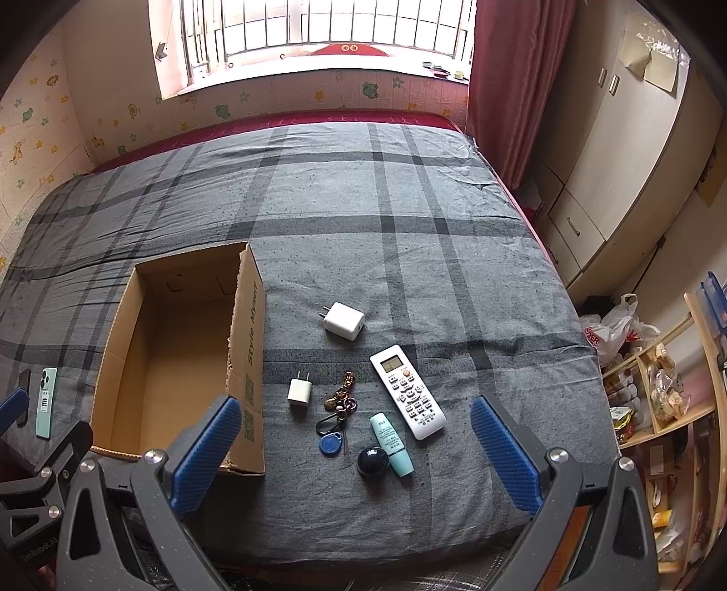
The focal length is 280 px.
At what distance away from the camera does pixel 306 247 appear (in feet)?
1.672

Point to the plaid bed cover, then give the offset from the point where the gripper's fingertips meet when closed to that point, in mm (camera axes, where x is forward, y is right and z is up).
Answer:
(409, 227), offset (417, 104, 216)

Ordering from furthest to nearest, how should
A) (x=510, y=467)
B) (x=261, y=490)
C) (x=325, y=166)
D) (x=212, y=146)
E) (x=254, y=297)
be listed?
(x=212, y=146), (x=325, y=166), (x=254, y=297), (x=261, y=490), (x=510, y=467)

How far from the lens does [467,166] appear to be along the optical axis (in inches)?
27.32

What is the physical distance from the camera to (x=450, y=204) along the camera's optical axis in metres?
0.600

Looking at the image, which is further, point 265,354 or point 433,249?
point 433,249

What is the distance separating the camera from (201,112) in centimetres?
92.2

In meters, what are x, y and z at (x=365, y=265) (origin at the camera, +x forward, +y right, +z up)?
(0.489, 0.012, 0.089)

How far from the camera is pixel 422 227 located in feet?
1.809

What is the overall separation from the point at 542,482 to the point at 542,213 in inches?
59.50

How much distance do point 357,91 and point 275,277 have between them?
1.078 metres

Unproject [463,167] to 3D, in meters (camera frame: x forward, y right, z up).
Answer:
(0.691, 0.305, 0.432)

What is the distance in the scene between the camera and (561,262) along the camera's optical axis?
106.1 centimetres

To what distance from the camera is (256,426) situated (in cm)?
30.7

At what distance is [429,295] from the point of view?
457 millimetres

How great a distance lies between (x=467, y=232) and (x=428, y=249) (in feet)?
0.385

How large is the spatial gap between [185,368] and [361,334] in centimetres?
28.4

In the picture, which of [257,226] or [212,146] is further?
[212,146]
